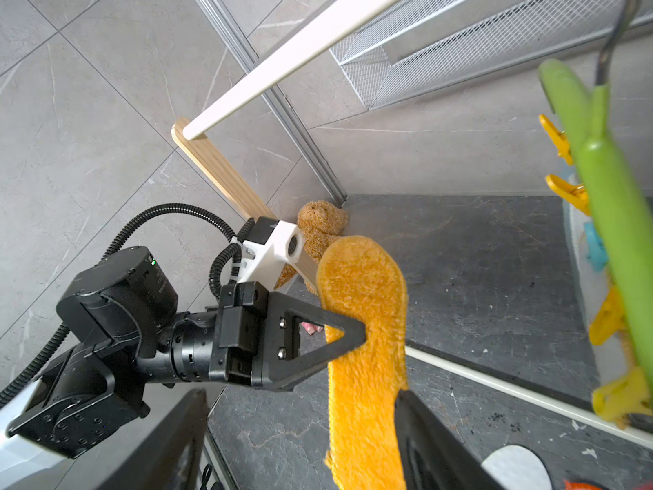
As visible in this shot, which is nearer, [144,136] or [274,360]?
[274,360]

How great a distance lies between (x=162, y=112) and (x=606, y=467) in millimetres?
850

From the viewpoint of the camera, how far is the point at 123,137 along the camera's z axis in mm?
529

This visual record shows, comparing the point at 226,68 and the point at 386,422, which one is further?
the point at 226,68

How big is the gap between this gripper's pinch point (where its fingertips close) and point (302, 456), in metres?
0.480

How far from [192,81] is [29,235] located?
432 millimetres

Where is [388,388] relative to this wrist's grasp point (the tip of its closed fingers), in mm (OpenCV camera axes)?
(51, 45, 105)

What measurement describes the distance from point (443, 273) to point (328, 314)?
39.3cm

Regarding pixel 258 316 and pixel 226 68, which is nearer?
pixel 258 316

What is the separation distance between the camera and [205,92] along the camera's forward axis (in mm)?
625

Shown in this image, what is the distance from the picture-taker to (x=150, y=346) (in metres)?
0.207

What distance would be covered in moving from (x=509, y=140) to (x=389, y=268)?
428mm

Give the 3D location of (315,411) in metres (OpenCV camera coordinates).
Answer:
(-0.023, 0.289, 0.511)

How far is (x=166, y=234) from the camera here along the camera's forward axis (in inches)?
23.76

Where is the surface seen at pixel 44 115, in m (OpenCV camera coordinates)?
(-0.506, -0.217, 0.449)

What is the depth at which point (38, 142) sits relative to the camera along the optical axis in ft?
1.469

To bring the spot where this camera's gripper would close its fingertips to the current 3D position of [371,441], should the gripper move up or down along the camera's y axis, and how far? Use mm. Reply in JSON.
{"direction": "down", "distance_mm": 74}

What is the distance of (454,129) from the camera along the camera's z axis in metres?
0.547

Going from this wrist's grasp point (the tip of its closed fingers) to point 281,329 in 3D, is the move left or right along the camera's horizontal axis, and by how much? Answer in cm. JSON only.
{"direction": "left", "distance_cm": 2.7}

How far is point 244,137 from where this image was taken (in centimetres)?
70.2

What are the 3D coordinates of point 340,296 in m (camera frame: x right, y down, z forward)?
(0.011, 0.039, 0.225)

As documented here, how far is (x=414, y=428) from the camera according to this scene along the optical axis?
8.1cm

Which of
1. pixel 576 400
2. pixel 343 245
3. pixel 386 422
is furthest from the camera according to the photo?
pixel 576 400

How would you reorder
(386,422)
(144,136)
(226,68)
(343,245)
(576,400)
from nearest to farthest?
(386,422) → (343,245) → (576,400) → (144,136) → (226,68)

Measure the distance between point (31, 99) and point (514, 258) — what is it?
87.0 cm

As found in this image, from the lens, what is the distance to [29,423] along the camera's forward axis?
0.190 meters

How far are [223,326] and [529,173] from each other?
57.7 centimetres
